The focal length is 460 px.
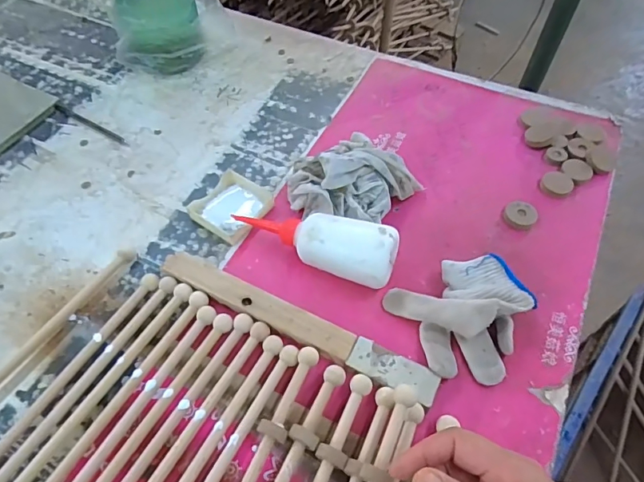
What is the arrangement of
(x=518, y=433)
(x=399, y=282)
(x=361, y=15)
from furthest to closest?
(x=361, y=15) > (x=399, y=282) > (x=518, y=433)

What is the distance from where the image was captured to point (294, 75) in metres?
0.68

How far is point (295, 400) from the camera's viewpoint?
411 millimetres

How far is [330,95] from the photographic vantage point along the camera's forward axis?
65.8cm

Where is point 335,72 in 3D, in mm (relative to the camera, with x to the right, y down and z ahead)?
(20, -251, 684)

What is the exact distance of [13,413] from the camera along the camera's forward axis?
40.8 cm

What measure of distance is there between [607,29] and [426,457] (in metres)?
2.11

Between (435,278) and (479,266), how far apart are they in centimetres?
4.7

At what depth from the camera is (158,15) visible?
0.59m

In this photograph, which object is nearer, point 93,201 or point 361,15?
point 93,201

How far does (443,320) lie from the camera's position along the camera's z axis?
1.400ft

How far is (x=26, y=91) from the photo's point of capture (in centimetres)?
64.2

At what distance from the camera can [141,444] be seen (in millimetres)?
388

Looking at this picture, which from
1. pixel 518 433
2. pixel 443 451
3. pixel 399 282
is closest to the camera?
pixel 443 451

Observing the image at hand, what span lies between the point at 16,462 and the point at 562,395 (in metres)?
0.47

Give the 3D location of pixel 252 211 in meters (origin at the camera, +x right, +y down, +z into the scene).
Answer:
(-0.079, -0.034, 0.521)

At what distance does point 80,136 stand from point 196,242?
246 millimetres

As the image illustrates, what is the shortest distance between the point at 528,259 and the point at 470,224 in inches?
2.83

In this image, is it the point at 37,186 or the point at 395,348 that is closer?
the point at 395,348

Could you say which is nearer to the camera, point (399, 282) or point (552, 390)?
point (552, 390)

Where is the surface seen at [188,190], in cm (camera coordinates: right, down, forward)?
(-16.1, -6.1, 55.8)

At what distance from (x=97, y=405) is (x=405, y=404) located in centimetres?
26.8

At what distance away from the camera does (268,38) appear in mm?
731
